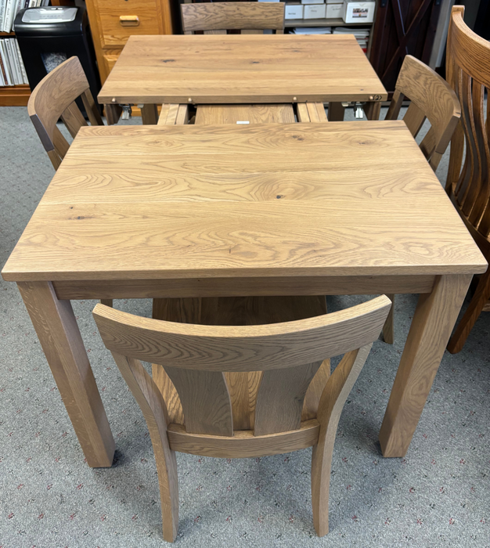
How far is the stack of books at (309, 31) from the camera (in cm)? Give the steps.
Edge pixels: (292, 31), (331, 30)
True size ≈ 24.2 cm
Size in pixels = √((331 − 292)² + (31 − 30)²) = 39 px
Focal length ≈ 490 px
Depth = focal length × true size ÷ size in pixels = 490 × 24.2 ÷ 39 = 304.1 cm
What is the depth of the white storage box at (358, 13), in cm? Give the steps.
Edge pixels: (343, 11), (374, 11)
True size ≈ 19.0 cm
Size in pixels = 374 − 343 = 31 px
Depth = focal length × true size ÷ size in pixels = 490 × 19.0 ÷ 31 = 300.3 cm
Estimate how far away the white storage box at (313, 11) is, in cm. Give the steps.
Edge pixels: (303, 12), (325, 10)
True size ≈ 13.8 cm
Size in pixels = √((325 − 303)² + (12 − 10)²) = 22 px
Depth = focal length × true size ÷ size in pixels = 490 × 13.8 ÷ 22 = 307.4 cm
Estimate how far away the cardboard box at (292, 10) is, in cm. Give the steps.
Edge pixels: (284, 11), (303, 11)
True size ≈ 11.3 cm
Size in pixels = 303 − 284 = 19 px
Depth = focal length × true size ÷ size in pixels = 490 × 11.3 ÷ 19 = 291.4 cm
